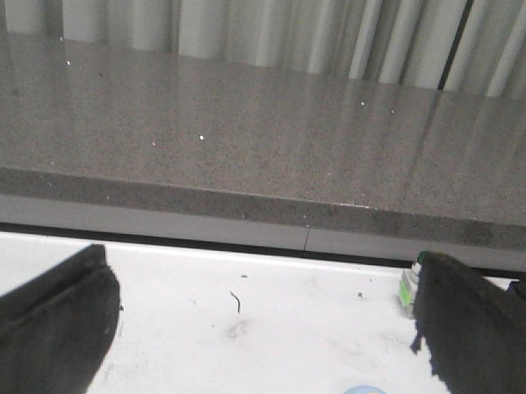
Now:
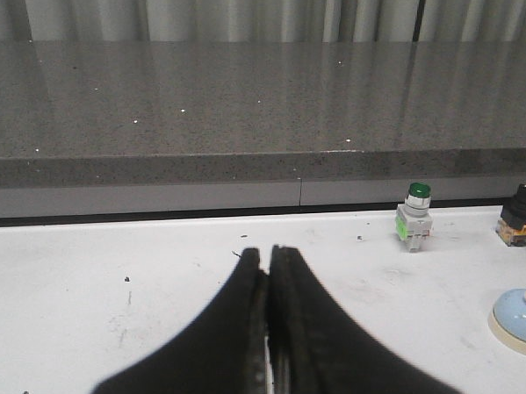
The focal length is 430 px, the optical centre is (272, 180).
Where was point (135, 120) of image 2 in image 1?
[153, 142]
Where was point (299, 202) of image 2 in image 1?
[305, 247]
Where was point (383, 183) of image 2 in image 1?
[391, 242]
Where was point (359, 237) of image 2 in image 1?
[360, 294]
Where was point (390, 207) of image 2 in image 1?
[395, 265]
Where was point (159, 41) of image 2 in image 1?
[187, 56]
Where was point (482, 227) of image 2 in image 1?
hidden
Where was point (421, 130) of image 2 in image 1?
[437, 192]
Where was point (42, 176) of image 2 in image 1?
[53, 190]
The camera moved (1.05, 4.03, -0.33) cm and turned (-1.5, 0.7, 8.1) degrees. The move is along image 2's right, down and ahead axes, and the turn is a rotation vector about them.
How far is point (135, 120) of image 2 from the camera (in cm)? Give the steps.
Match in image 1: (153, 142)
Lens distortion: small
Without the rotation = (153, 142) rotated by (1.5, -0.7, -8.1) degrees = (142, 148)
Parallax in y = 148 - 120 = 28 px
Pixels from centre = 148 - 180 = -32 px
Depth = (focal length · move down - pixels from centre · move ahead) / parallax = (430 · 4.03 - (-32) · (-0.33)) / 28 = (1732.9 - 10.56) / 28 = 1722.34 / 28 = 61.5 cm
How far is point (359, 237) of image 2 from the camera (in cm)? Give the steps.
Match in image 1: (360, 294)
Lens distortion: small
Without the rotation = (360, 294) rotated by (1.5, -0.7, -8.1) degrees = (368, 269)
Parallax in y = 269 - 237 = 32 px
Pixels from centre = 269 - 180 = 89 px
Depth = (focal length · move down - pixels from centre · move ahead) / parallax = (430 · 4.03 - 89 · (-0.33)) / 32 = (1732.9 - (-29.37)) / 32 = 1762.27 / 32 = 55.1 cm
